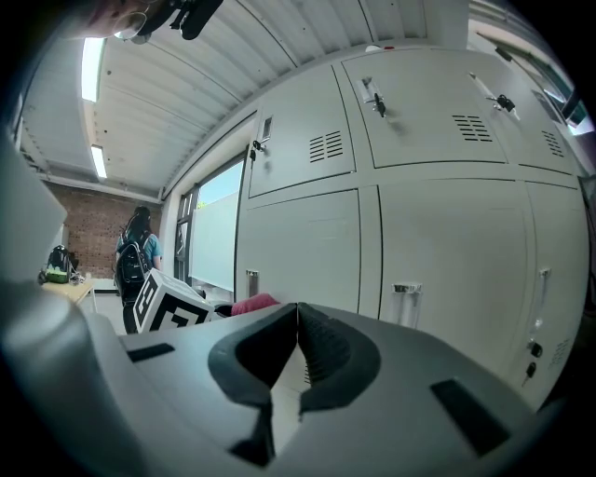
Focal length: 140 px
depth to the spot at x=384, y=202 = 0.6 feet
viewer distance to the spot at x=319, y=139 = 0.8 feet
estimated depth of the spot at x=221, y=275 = 5.6 feet
